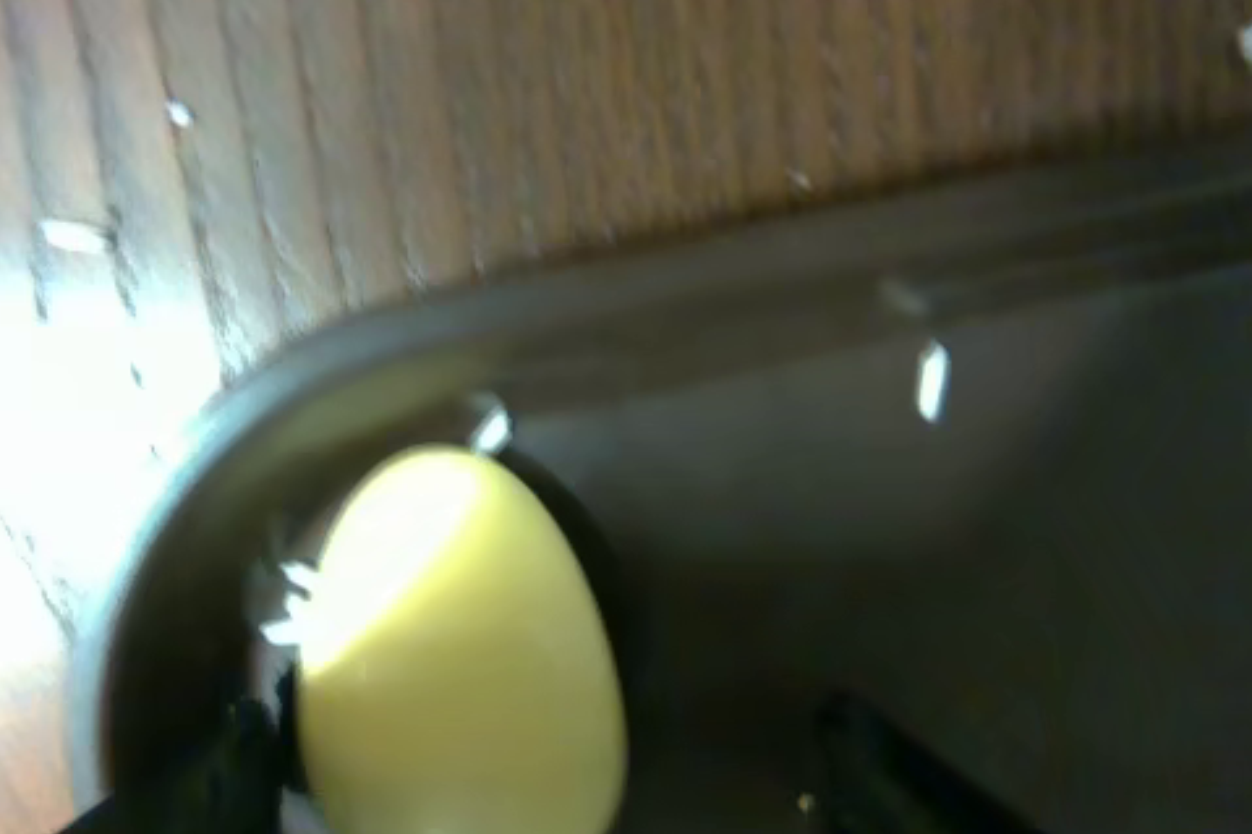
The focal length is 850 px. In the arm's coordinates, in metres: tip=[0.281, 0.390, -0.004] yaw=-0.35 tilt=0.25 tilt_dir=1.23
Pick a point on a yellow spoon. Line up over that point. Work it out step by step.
Yellow spoon: at (461, 686)
Going straight down, the gripper lands at: (523, 770)
Error right in the image ≈ -0.006 m
Error up in the image ≈ 0.014 m
Image right, in the arm's axes = (cos(yaw), sin(yaw)) = (cos(-0.35), sin(-0.35)) = (0.939, -0.343)
Image up, in the arm's axes = (-sin(yaw), cos(yaw)) = (0.343, 0.939)
Move = error right × image right + error up × image up = -0.006 × (0.939, -0.343) + 0.014 × (0.343, 0.939) = (-0.001, 0.015) m
Target = tip + move = (0.281, 0.390) + (-0.001, 0.015) = (0.280, 0.405) m
Length of the move = √((-0.001)² + 0.015²) = 0.015 m
Lined up to begin with (within 0.02 m)? 0.015 < 0.02, so yes
